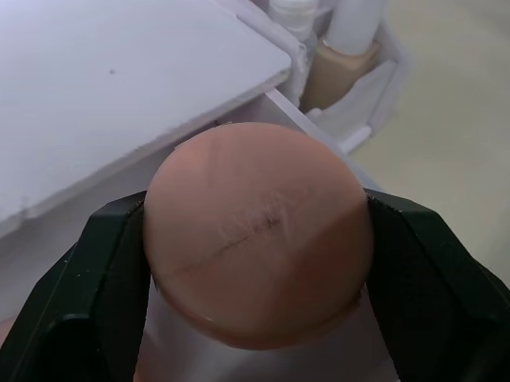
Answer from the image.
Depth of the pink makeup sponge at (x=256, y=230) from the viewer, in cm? Roughly 8 cm.
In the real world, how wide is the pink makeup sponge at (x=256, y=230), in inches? roughly 2 in
